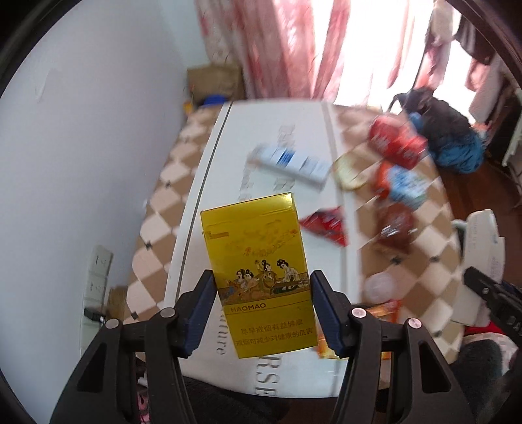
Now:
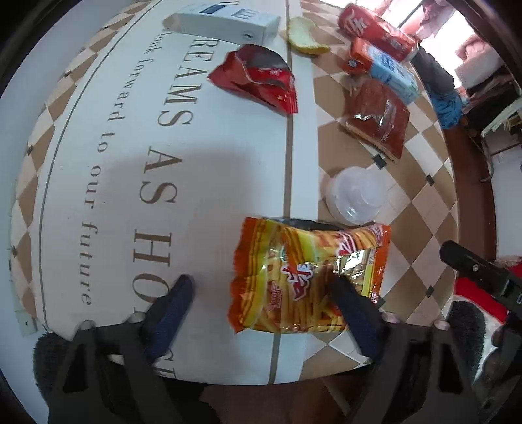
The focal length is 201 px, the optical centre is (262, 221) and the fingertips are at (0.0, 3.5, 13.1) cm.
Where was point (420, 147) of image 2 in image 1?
[425, 239]
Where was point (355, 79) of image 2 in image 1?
[381, 202]
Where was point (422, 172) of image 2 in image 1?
[426, 257]
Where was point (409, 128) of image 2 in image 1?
[419, 226]
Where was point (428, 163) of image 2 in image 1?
[432, 248]
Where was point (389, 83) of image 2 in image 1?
[402, 200]
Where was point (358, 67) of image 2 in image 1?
[382, 192]
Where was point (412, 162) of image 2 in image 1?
[419, 253]
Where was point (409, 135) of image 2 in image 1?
[418, 232]
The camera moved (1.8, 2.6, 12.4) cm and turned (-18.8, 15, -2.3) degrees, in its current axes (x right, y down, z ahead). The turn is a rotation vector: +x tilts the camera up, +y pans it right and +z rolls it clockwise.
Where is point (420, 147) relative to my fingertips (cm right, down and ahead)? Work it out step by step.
Same point in image 1: (425, 239)
Lens distortion: too large to triangulate
Depth by eye ≈ 14.2 cm
Right of the camera ≈ 15.6 cm
Down from the camera ≈ -7.2 cm
Offset = (right, down, depth) - fingertips = (15.6, -7.2, 14.2) - (0.0, 3.5, 13.1) = (15.6, -10.7, 1.1) cm
Between the fingers? no
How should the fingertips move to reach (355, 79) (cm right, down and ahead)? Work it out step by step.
Same point in image 1: (381, 202)
Lens distortion: too large to triangulate
Depth by eye ≈ 13.8 cm
Right of the camera ≈ 8.8 cm
Down from the camera ≈ -13.3 cm
Offset = (right, down, depth) - fingertips = (8.8, -13.3, 13.8) - (0.0, 3.5, 13.1) = (8.8, -16.8, 0.7) cm
Between the fingers? no
